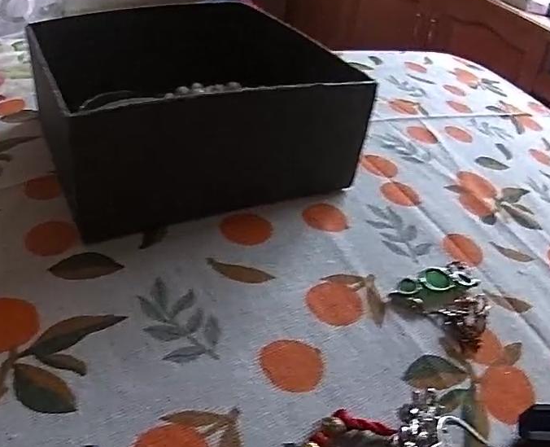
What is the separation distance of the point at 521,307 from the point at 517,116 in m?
0.24

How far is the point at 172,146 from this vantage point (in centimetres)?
17.6

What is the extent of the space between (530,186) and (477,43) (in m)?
1.25

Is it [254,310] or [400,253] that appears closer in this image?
[254,310]

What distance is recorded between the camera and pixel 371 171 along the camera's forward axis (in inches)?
10.17

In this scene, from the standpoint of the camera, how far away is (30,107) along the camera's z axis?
0.885ft

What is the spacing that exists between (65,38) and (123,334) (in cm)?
17.3

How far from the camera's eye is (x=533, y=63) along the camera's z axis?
1208mm

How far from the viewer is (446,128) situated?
0.33 metres

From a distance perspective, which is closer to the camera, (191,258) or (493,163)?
(191,258)

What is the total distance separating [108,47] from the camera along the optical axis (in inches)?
10.03

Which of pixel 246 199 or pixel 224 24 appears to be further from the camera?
pixel 224 24

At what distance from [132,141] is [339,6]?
5.767 ft

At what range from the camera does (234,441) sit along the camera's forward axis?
0.432 ft

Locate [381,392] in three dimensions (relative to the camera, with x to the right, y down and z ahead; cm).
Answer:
(3.6, 5.3, 15.4)

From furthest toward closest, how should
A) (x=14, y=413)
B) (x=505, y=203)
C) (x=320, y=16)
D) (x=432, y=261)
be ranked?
(x=320, y=16) > (x=505, y=203) > (x=432, y=261) > (x=14, y=413)

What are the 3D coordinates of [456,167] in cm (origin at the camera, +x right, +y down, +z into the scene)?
(10.8, -3.7, 28.3)

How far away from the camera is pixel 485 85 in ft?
1.40

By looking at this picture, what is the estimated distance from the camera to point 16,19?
68.11 inches

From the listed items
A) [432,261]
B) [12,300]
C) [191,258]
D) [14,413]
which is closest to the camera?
[14,413]

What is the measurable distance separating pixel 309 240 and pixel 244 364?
6.8 cm

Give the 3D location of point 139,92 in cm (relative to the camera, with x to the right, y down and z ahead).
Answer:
(-7.4, -7.7, 27.5)

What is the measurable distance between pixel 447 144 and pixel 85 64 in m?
0.22
